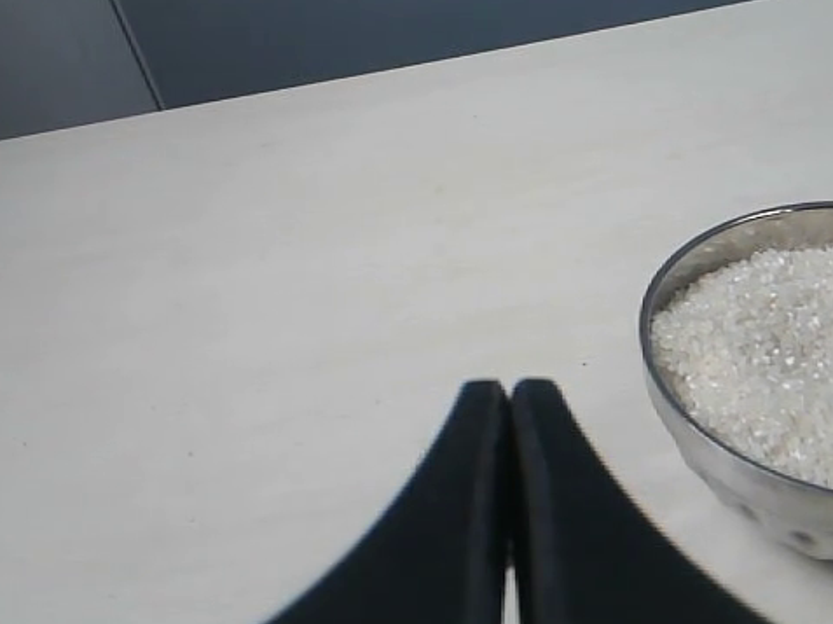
> By how much, and which way, is the bowl near 783,509 off to the side of the gripper, in cm? Tell me briefly.
It's 7.7 centimeters to the right.
> Along the tool's pointing axis, how far past the tip is the bowl near 783,509, in cm? Tell me briefly.
9.5 centimeters in the pointing direction.
> From the gripper's perspective, how far above or below its aim is the bowl near 783,509, in cm? Tell me briefly.
Moving 8.8 centimeters down aligns it.
